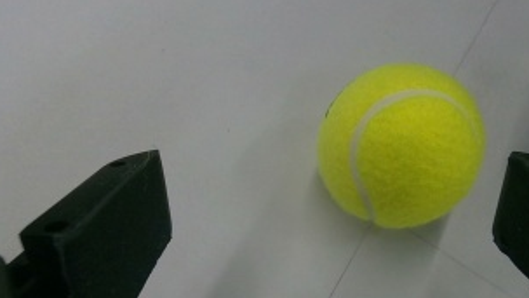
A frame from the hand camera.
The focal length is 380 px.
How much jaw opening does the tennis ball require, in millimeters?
About 60 millimeters
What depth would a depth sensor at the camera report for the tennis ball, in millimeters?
About 127 millimeters
